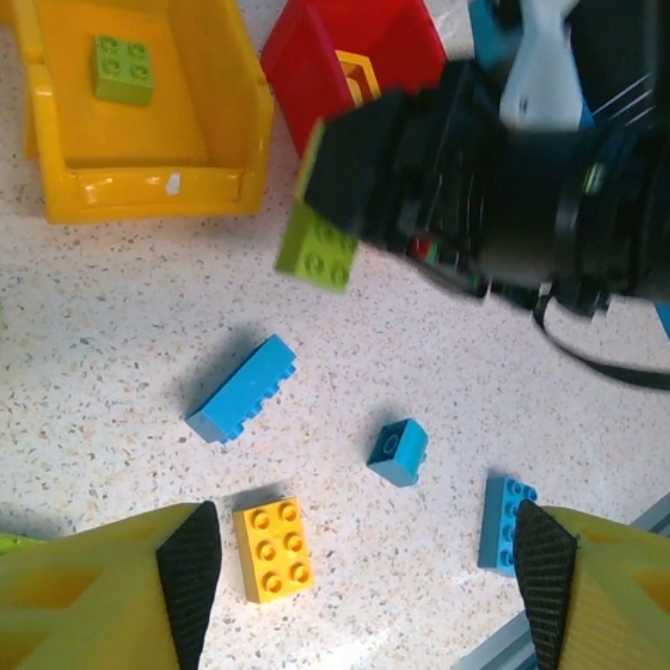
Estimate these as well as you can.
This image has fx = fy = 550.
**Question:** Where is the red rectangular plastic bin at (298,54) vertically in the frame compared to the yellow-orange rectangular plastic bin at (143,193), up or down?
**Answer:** Up

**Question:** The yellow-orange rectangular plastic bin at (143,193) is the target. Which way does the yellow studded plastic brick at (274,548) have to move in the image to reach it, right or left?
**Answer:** Left

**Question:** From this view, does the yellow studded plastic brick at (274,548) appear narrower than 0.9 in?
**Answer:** No

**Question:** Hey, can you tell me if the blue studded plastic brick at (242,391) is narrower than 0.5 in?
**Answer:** No

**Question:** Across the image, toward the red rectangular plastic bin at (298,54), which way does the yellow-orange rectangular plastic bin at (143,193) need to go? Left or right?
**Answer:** Right

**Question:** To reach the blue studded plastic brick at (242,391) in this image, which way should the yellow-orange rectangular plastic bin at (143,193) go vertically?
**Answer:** Down

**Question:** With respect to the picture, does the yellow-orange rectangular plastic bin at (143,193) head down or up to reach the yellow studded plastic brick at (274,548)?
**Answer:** Down

